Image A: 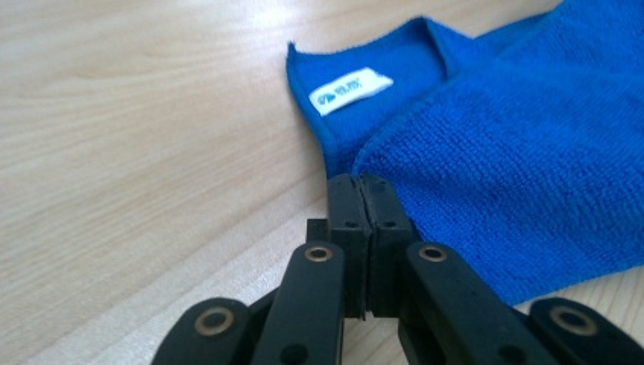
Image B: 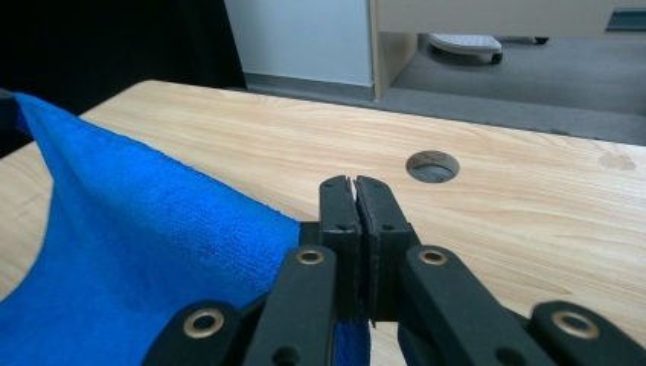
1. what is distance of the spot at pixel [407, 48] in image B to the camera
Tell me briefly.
1.758 meters from the camera.
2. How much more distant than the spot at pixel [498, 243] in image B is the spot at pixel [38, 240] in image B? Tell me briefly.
Something like 0.077 meters.
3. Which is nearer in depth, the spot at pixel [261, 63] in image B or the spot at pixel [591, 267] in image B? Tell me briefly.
The spot at pixel [591, 267] in image B is nearer the lens.
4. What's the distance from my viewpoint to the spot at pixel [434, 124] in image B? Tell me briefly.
Around 0.371 meters.
